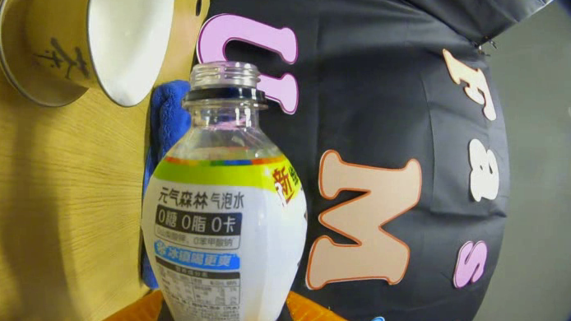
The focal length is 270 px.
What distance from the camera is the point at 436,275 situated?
0.820 metres

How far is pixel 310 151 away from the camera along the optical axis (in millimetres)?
786

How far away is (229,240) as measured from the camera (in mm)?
73

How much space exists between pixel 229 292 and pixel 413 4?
128.6 centimetres

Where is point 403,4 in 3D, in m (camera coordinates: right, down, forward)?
(0.541, -0.730, 0.855)

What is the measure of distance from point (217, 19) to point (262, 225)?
2.689 feet

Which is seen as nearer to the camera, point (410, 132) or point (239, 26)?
point (239, 26)

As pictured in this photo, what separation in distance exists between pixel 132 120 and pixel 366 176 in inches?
25.95

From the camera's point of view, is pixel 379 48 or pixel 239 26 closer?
pixel 239 26

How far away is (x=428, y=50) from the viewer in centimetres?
96.2

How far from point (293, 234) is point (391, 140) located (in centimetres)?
83.7

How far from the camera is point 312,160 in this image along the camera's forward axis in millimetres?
783

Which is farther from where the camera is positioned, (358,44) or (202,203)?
(358,44)

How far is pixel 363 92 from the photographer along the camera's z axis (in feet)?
2.794

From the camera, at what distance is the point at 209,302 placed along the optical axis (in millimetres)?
78

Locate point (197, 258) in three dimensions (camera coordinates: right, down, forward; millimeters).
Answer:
(-26, 34, 72)

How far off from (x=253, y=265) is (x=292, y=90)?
2.573 feet

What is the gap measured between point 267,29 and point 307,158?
0.492 m

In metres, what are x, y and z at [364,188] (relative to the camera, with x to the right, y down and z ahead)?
(0.239, 0.090, 0.772)

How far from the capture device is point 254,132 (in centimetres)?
9.5

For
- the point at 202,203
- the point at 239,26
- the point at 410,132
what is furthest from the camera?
the point at 410,132

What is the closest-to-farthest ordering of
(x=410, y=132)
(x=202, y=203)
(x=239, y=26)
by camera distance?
(x=202, y=203)
(x=239, y=26)
(x=410, y=132)

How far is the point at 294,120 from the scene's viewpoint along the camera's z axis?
792mm
